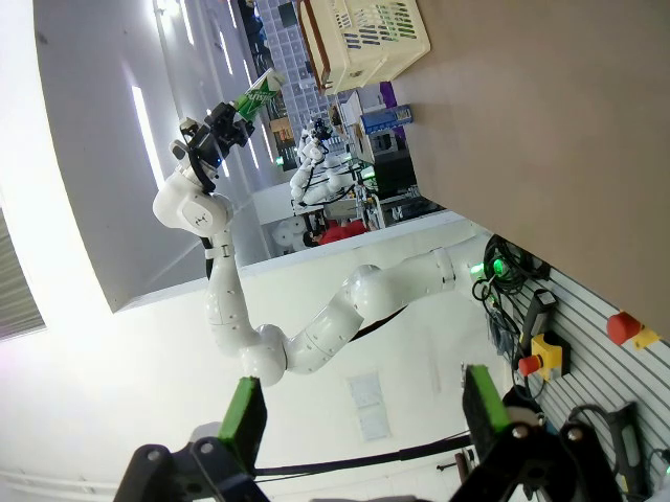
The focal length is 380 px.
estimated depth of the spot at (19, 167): 1.66 m
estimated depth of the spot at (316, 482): 2.07 m
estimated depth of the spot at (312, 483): 2.07 m
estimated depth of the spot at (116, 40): 2.31 m
